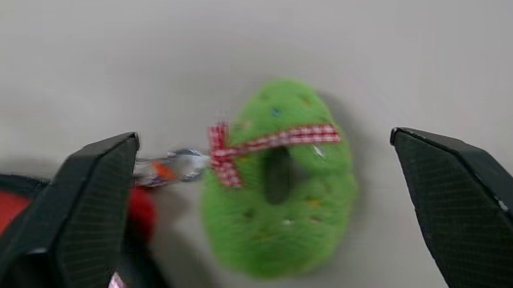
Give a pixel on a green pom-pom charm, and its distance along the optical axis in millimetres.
x=285, y=208, 140 mm
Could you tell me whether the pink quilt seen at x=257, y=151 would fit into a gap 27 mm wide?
I can't find the pink quilt in this picture.
